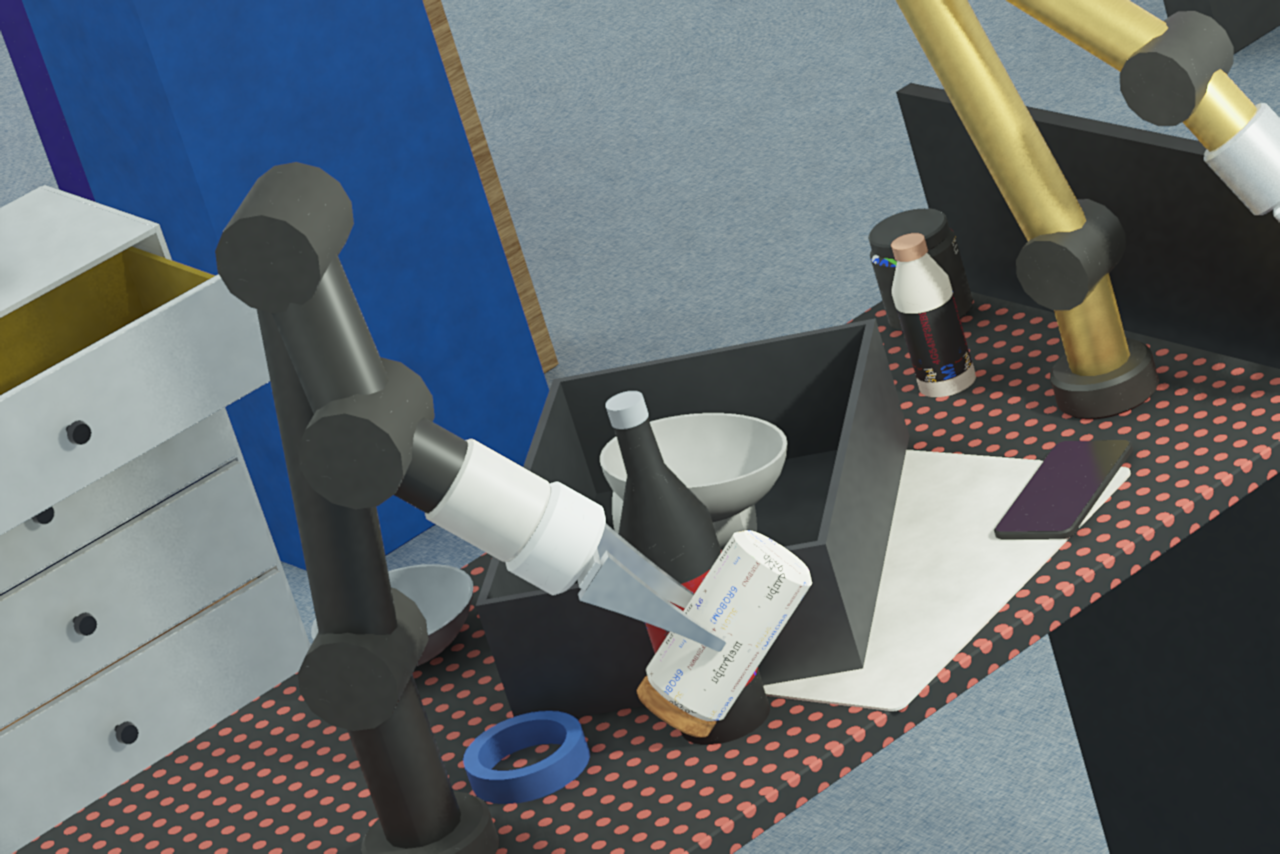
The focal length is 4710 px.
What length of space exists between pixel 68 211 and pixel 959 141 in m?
1.47

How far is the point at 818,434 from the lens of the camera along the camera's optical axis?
13.801 feet

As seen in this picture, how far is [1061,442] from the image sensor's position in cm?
409.2

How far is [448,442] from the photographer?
3.52 m

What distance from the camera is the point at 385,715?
3.66m

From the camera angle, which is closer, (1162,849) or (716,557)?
(716,557)

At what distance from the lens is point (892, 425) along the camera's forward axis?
4.14 metres

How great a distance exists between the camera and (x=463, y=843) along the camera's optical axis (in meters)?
3.73

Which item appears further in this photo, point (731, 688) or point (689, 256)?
point (689, 256)

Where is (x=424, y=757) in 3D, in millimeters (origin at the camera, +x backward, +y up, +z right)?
(-3711, -260, -170)

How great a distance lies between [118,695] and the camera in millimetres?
5483

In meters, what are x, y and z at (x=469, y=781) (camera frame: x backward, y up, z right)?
(-3.879, -0.292, -0.140)

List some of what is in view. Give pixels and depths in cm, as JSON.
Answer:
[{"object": "bottle", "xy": [930, 320], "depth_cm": 422.4}]

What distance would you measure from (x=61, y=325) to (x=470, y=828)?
1834 mm

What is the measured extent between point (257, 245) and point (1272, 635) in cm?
131.8

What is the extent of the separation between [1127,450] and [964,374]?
0.25 meters

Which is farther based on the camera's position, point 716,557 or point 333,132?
point 333,132

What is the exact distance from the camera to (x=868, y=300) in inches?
255.73
